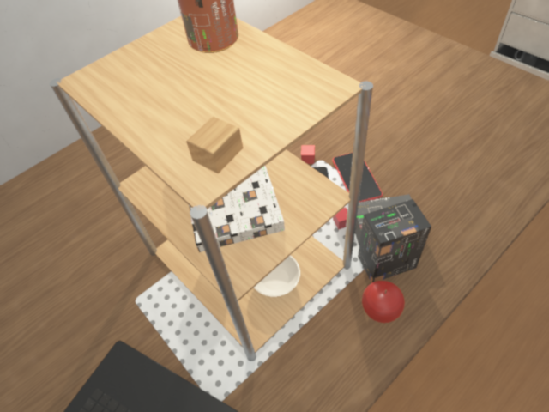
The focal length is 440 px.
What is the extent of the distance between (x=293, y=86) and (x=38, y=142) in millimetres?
854

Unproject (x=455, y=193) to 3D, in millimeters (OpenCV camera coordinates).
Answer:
(412, -28, 991)

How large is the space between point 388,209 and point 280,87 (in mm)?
350

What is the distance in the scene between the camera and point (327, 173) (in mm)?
1045

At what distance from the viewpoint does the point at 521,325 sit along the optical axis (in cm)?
151.3

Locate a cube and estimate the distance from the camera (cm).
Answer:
[308, 154], 105.6 cm

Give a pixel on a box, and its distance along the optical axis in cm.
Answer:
(393, 239), 75.8 cm

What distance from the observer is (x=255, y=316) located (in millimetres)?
845

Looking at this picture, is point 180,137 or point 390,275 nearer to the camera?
point 180,137

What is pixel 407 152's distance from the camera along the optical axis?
1078 millimetres

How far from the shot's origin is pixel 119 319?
0.87m

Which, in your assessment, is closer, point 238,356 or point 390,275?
point 238,356

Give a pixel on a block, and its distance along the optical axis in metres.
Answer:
(340, 219), 0.936 metres

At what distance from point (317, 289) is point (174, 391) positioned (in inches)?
12.71

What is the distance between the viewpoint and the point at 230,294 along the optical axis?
0.58 meters

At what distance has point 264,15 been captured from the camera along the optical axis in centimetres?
142.3

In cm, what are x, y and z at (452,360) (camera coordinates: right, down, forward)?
(59.6, 51.5, 146.2)

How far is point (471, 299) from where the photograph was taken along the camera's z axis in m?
1.58

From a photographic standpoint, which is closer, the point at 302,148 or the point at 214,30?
the point at 214,30

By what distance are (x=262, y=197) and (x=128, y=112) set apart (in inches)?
9.71
